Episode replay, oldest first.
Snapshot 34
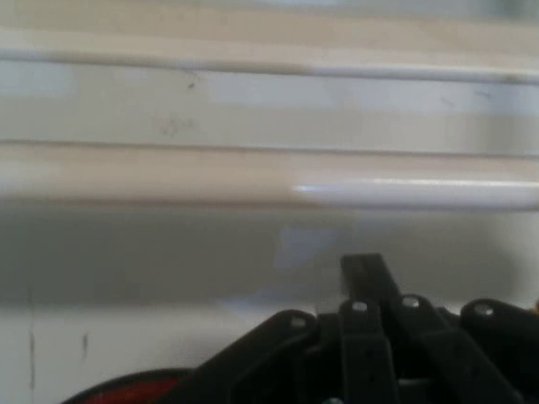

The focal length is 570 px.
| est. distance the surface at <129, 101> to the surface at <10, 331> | 13.3 cm |
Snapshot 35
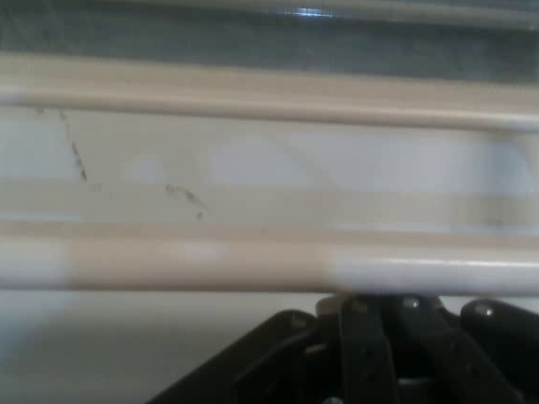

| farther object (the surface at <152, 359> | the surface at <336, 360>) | The surface at <152, 359> |
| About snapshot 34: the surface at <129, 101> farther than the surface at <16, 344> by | 4.6 cm |
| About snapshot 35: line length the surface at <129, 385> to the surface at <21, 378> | 5.4 cm |
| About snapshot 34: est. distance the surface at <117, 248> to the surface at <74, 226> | 2.4 cm |
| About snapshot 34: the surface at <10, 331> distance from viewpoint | 27.3 cm |
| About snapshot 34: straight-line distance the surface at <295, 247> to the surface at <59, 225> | 12.2 cm |
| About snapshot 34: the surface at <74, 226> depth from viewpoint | 29.2 cm |
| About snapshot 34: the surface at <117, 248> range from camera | 29.2 cm |
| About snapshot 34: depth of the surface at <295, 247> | 30.5 cm |
